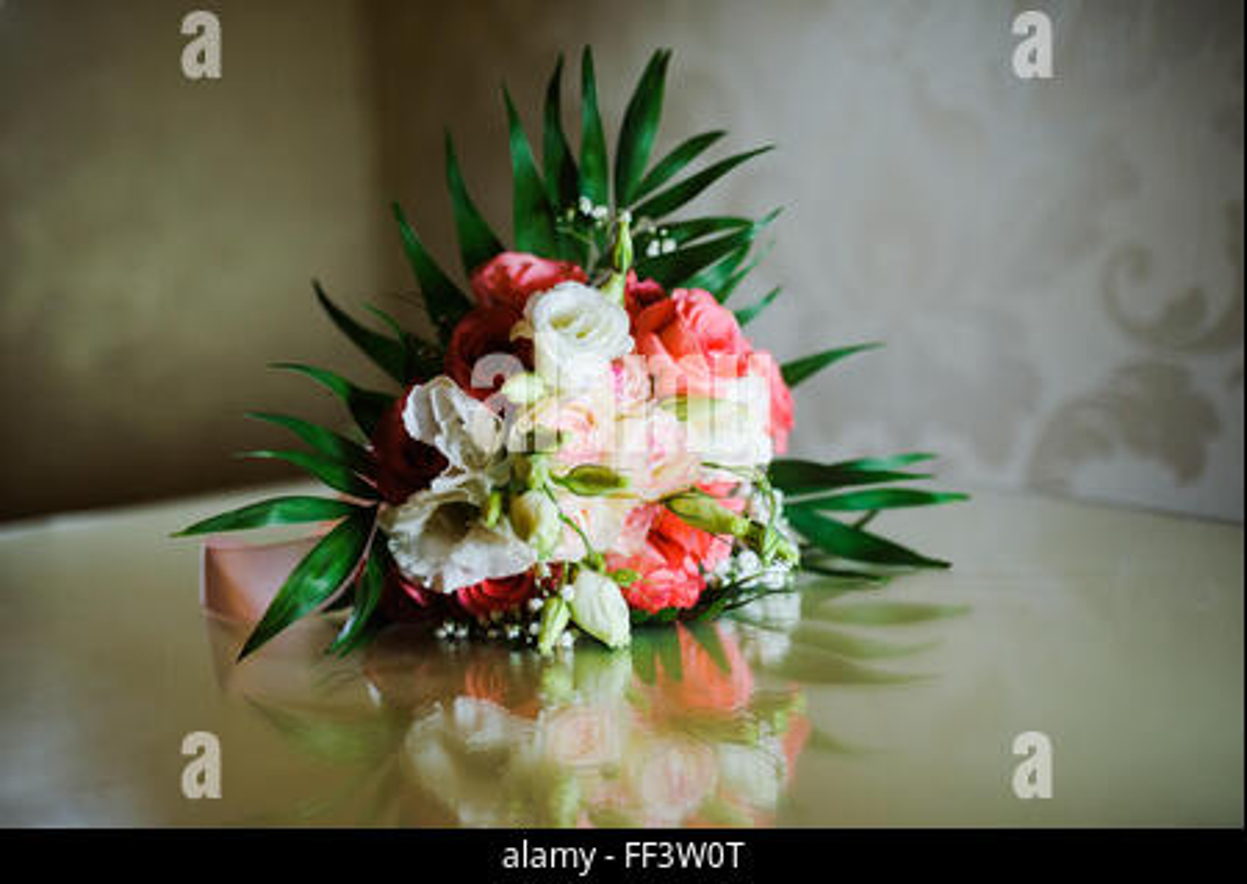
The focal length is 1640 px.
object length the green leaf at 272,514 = 0.08 m
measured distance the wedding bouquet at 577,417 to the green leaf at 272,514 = 0.15 m
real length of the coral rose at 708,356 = 0.09 m
